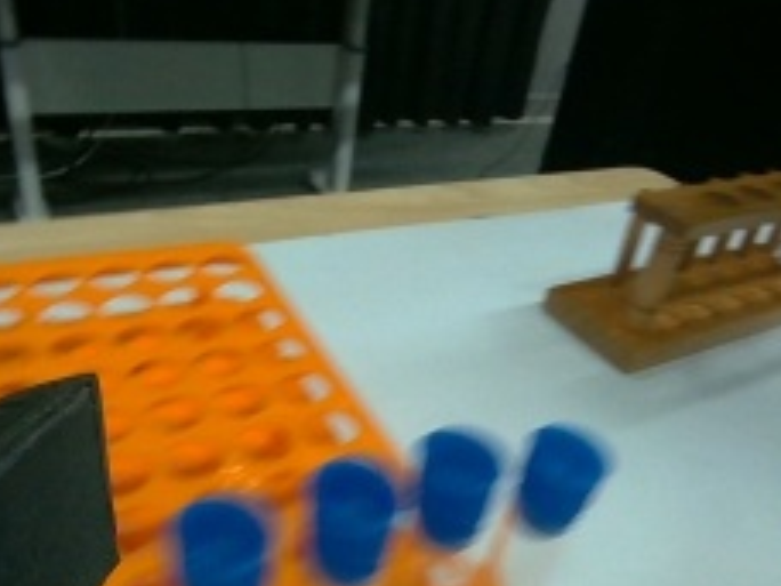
1. Sweeping sideways from the photo's centre, which direction gets you to the edge without ever passing the wooden tube rack near (700, 289), right or left?
[A] left [B] right
A
2. If x were measured leftward from the right edge, which of the blue cap near (566, 460) and the image centre would have the higher x, the centre or the object?
[A] the centre [B] the object
A
